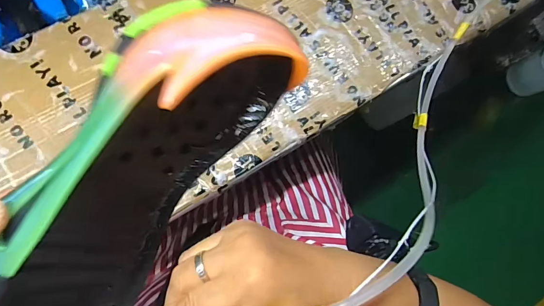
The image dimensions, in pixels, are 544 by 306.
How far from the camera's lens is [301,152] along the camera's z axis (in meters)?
0.583

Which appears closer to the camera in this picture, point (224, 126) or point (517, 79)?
point (224, 126)

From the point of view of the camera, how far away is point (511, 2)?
1.522 ft

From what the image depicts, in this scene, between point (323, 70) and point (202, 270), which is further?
point (323, 70)

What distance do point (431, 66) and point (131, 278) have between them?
1.218 feet

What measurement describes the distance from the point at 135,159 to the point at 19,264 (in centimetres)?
6.9

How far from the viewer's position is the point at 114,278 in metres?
0.229

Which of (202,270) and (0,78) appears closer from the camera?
(202,270)

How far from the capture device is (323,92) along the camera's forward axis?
39.6cm

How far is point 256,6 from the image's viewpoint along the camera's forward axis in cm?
40.3

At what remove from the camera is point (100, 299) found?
22.7 centimetres

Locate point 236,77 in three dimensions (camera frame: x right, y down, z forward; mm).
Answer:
(-20, -41, 194)

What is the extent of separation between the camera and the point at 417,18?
0.435 metres

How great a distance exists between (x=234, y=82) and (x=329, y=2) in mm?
279

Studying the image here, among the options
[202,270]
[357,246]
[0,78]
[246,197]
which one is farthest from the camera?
[246,197]

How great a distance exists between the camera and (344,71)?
0.406 metres

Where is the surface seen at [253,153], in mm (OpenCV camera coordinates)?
(-20, 1, 370)

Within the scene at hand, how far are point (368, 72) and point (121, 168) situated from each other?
31.6 centimetres

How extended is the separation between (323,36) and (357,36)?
43mm

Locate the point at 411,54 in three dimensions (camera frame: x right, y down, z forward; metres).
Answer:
(0.169, -0.118, 0.424)

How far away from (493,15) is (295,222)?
36.9cm

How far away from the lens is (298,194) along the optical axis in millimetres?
493

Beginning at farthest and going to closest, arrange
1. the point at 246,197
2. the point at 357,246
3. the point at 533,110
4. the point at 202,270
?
1. the point at 533,110
2. the point at 246,197
3. the point at 357,246
4. the point at 202,270
